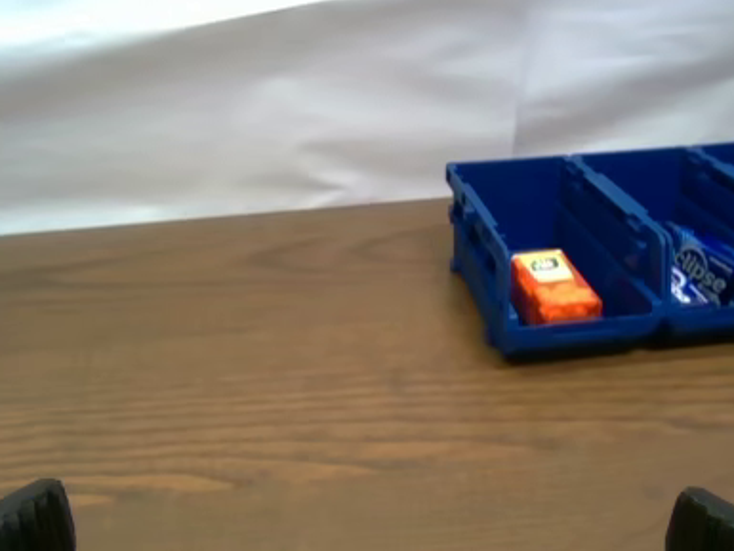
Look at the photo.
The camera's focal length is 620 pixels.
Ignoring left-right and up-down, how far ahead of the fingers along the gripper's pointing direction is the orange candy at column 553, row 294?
28 cm.
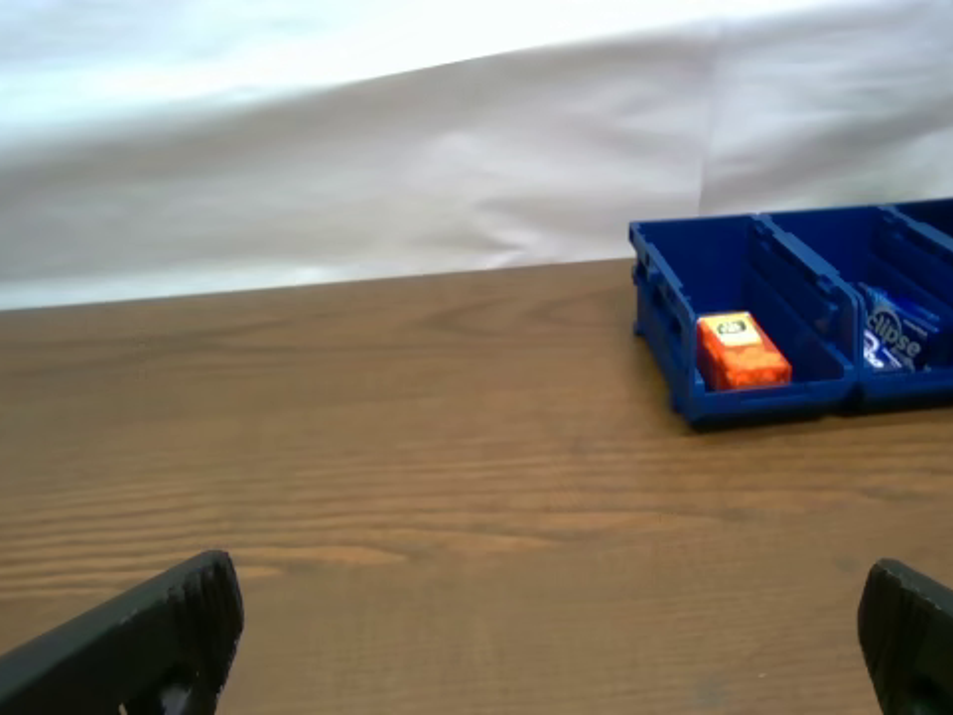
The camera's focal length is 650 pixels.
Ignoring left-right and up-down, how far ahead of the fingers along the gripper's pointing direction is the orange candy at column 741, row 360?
28 cm.
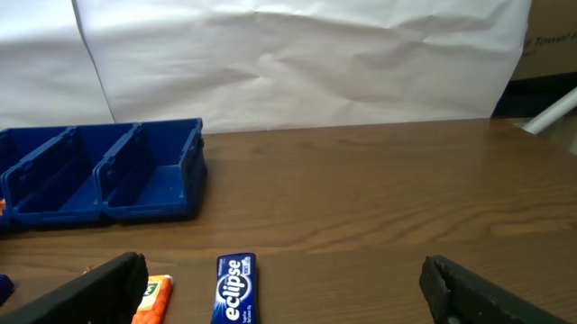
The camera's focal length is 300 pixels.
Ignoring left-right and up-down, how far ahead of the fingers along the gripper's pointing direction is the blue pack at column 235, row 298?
9 cm.
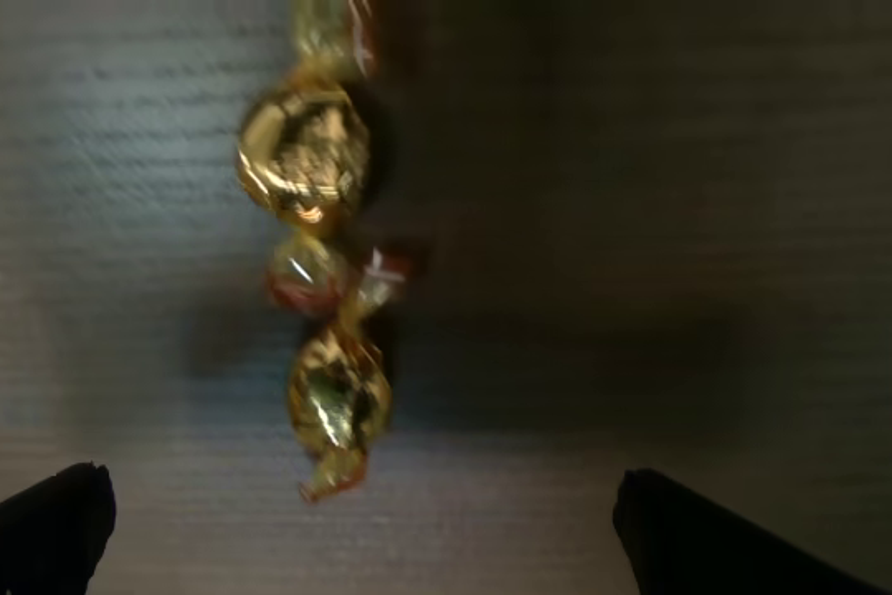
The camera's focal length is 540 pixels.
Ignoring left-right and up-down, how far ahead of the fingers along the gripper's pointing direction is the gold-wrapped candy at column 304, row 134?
2 cm.
